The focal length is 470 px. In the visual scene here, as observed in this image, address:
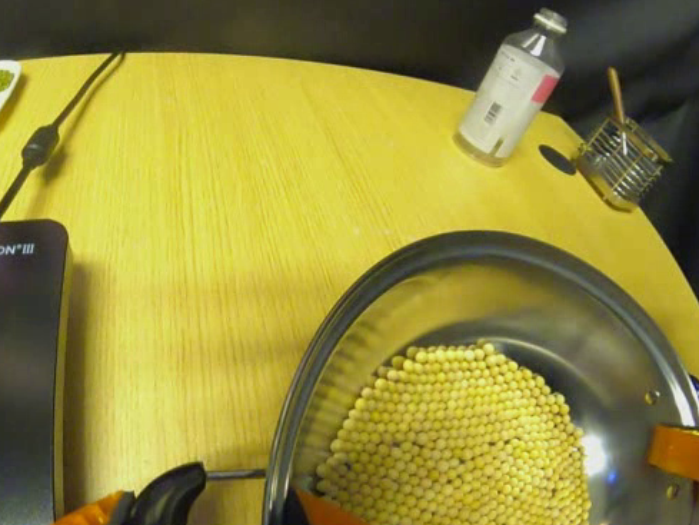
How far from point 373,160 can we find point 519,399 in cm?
22.8

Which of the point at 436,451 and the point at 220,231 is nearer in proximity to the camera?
the point at 436,451

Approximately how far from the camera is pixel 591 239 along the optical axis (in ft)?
1.372

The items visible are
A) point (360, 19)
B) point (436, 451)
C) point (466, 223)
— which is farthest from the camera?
point (360, 19)

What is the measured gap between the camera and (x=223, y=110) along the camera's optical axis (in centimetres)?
35.1

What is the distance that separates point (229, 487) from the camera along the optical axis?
0.169 m

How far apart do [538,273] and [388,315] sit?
8.9cm

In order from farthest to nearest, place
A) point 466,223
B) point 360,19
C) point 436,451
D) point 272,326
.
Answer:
point 360,19 → point 466,223 → point 272,326 → point 436,451

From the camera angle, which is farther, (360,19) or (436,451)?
(360,19)

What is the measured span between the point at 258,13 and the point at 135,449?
1.481 feet

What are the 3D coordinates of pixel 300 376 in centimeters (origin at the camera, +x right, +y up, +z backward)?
(-1.5, -4.2, -14.3)

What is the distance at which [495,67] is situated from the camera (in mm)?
368

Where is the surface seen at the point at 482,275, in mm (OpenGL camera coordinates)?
(66, -6, -218)

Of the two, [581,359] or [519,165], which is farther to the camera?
[519,165]

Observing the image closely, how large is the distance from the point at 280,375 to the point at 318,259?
87mm

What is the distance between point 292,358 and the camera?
0.733ft

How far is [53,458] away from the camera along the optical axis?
0.113m

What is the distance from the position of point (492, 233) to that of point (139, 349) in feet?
0.591

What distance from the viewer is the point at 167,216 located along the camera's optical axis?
256 mm

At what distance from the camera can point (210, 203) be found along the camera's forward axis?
10.78 inches

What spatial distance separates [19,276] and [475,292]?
0.692 feet

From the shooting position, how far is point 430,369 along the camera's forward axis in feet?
0.756

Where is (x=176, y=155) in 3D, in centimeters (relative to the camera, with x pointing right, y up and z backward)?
(-11.6, 8.8, -29.6)
